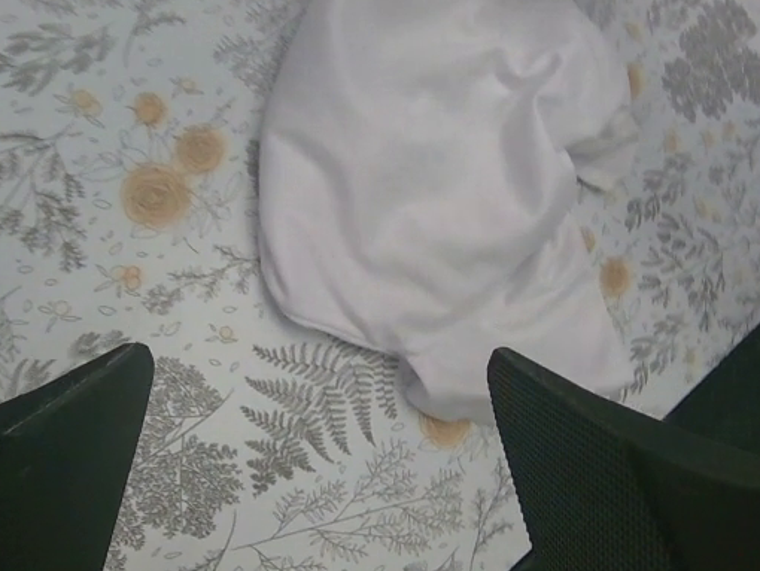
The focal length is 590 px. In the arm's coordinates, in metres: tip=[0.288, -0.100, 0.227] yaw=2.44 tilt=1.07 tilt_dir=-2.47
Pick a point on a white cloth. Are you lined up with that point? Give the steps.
White cloth: pixel (443, 79)
Spot straight below the gripper: (197, 370)
Gap right in the picture ≈ 0.146 m
Gap up in the picture ≈ 0.191 m
Picture right, in the arm's axes = (cos(yaw), sin(yaw)) = (cos(2.44), sin(2.44)) = (-0.764, 0.645)
Picture up, in the arm's axes = (-sin(yaw), cos(yaw)) = (-0.645, -0.764)
Move = gap right × picture right + gap up × picture up = 0.146 × (-0.764, 0.645) + 0.191 × (-0.645, -0.764) = (-0.235, -0.052) m
Goal = tip + move = (0.288, -0.100) + (-0.235, -0.052) = (0.053, -0.152) m
Distance to move = √((-0.235)² + (-0.052)²) = 0.241 m
Lined up (within 0.02 m)? 0.241 ≥ 0.02, so no
